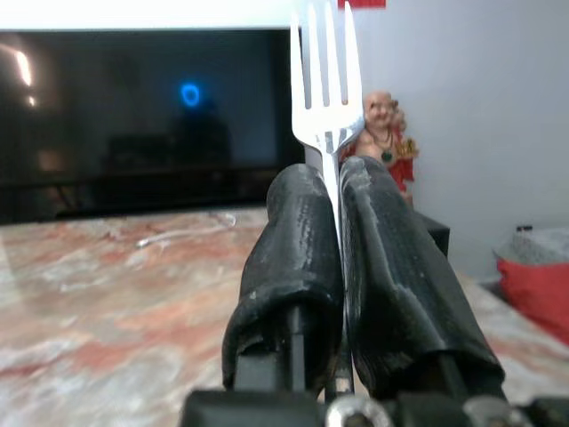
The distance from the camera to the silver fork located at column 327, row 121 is 0.11 m.
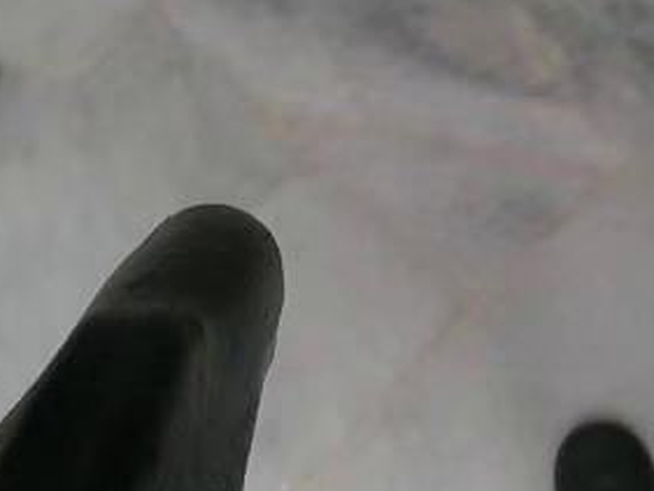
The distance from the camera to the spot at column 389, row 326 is 0.63 m.
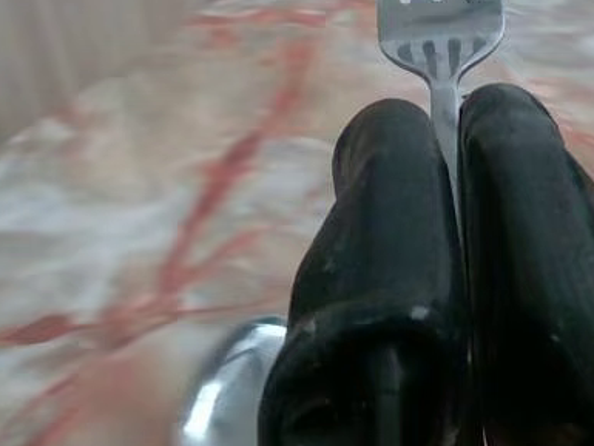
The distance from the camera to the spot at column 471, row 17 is 0.11 m.
